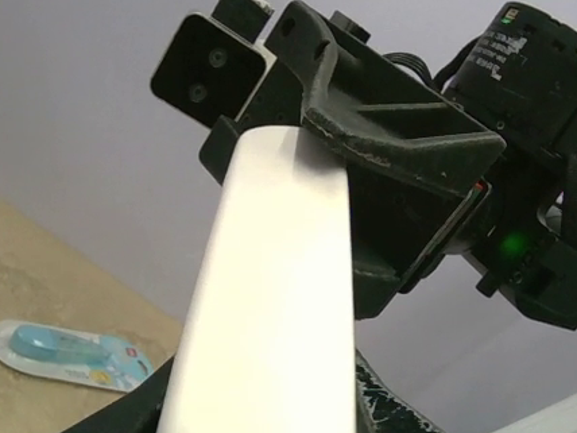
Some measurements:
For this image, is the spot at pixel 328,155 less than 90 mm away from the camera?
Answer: Nope.
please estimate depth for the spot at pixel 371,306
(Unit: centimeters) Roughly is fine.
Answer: Approximately 19 cm.
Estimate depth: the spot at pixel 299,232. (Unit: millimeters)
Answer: 114 mm or so.
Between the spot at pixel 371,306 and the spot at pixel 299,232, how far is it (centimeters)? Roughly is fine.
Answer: Roughly 8 cm in a straight line.
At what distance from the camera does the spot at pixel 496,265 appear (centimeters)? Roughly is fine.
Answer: Its depth is about 29 cm.
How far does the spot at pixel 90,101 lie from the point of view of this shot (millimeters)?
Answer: It's roughly 674 mm from the lens.
